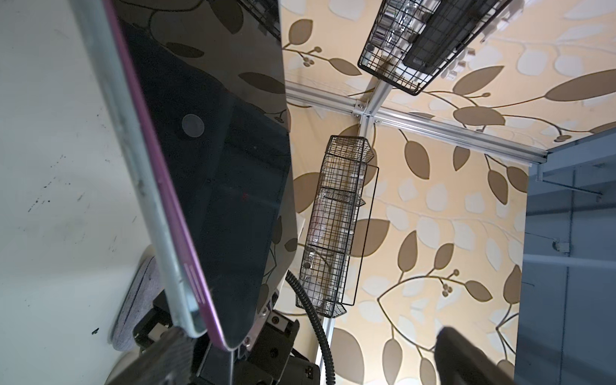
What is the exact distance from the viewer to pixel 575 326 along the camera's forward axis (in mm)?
2164

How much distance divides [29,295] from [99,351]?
190 mm

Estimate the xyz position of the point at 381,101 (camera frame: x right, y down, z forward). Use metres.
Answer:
(0.190, -0.217, 0.644)

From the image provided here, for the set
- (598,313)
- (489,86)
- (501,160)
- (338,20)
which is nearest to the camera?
(338,20)

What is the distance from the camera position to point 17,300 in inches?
10.78

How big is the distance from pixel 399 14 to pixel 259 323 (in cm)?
29.0

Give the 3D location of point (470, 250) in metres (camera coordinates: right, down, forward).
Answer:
(0.460, 0.155, 0.694)

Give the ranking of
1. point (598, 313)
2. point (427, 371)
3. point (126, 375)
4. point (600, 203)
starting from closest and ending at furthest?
point (126, 375) < point (427, 371) < point (598, 313) < point (600, 203)

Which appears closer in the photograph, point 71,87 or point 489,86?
point 71,87

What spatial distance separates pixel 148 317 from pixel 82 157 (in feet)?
0.824

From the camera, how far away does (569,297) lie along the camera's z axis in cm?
225.4

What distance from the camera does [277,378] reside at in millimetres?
169

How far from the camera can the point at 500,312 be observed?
671mm

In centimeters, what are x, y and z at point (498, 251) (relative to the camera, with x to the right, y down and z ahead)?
(54.6, 15.8, 69.9)

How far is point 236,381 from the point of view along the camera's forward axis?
0.493 feet

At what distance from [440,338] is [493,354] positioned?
0.806 meters

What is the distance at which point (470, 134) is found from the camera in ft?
2.363

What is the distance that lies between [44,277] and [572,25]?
79.9cm

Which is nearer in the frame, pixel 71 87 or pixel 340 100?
pixel 71 87

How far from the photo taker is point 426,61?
0.938 feet

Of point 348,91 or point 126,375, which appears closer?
point 126,375

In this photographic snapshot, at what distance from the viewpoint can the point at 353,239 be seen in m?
0.652

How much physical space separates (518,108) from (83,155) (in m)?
0.834
